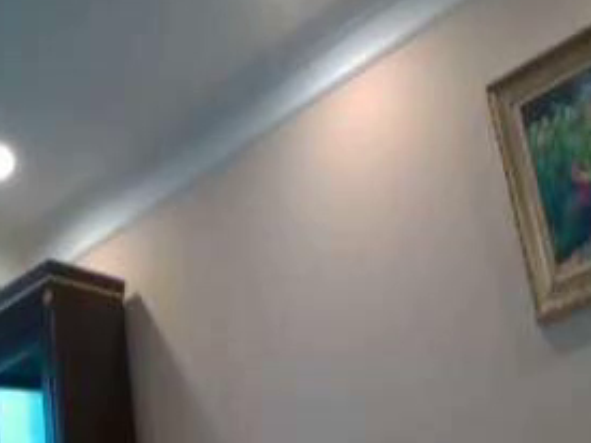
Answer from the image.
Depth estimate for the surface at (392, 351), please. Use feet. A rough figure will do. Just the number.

8

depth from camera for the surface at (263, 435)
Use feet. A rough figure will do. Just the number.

9

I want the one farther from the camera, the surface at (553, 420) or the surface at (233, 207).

surface at (233, 207)

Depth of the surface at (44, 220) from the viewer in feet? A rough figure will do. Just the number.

12

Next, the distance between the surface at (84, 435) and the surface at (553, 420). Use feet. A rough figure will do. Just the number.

6

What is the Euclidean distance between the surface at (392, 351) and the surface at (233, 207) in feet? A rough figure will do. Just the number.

3

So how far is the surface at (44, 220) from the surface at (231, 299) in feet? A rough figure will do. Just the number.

4

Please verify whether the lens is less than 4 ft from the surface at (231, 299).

nope

